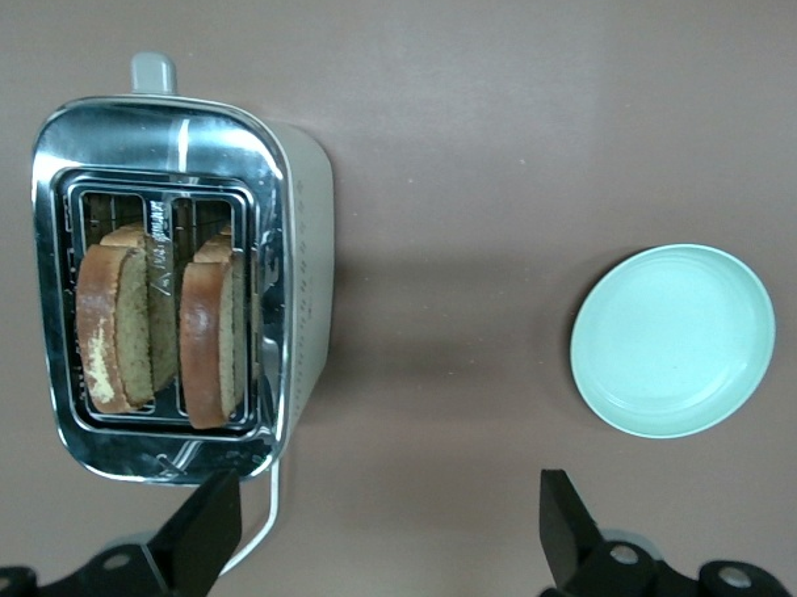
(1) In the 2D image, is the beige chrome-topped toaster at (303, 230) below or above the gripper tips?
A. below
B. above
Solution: B
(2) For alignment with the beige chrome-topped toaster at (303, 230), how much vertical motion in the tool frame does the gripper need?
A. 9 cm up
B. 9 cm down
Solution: A
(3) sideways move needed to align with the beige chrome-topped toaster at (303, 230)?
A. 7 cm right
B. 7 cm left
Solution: B
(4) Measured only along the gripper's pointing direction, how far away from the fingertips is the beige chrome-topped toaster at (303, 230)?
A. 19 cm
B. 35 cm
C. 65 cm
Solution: A
